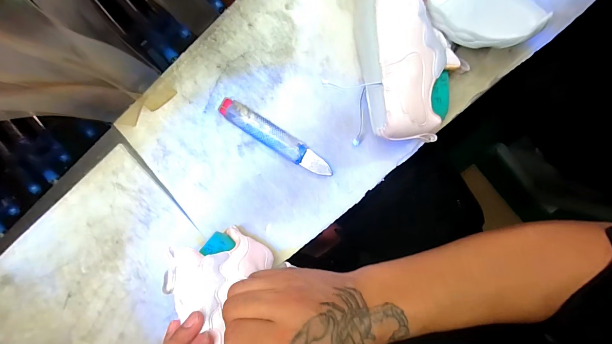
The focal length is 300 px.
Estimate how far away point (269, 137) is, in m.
0.370
